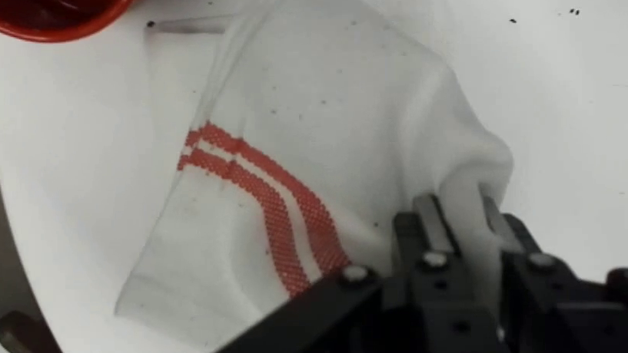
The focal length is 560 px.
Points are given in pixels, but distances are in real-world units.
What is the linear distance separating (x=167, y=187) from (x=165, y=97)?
59 mm

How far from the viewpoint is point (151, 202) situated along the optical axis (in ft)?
1.22

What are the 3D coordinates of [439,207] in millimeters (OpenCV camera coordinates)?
(36, 9, 158)

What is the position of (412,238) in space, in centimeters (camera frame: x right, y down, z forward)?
(2.6, 1.7, 15.0)

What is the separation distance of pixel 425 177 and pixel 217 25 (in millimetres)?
218

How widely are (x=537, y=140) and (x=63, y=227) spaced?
31.9 centimetres

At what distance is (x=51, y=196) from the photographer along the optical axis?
36.6 cm

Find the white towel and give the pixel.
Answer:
(317,88)

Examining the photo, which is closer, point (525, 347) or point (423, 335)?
point (423, 335)

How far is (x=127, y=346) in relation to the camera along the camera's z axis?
40.6 cm

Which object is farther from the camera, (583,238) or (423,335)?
(583,238)

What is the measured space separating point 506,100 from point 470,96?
0.03 meters

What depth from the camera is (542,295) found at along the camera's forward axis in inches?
4.52

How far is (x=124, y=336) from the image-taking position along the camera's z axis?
1.324ft

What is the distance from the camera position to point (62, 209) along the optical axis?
1.211 feet

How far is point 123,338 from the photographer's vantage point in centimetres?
40.4

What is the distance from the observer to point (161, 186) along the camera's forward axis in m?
0.37

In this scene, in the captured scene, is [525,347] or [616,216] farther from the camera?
[616,216]
